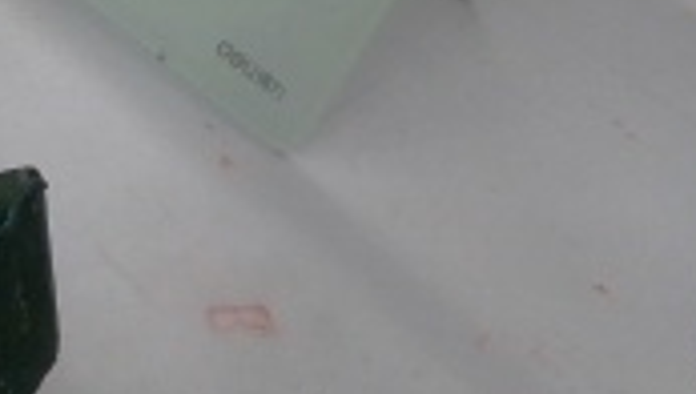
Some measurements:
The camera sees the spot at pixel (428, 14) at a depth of 30.1 centimetres.
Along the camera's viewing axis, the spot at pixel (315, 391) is 17.6 centimetres out.
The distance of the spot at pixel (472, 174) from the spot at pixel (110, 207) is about 10.3 centimetres.
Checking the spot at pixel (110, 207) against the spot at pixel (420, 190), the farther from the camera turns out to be the spot at pixel (420, 190).
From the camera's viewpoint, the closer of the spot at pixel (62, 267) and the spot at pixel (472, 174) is the spot at pixel (62, 267).
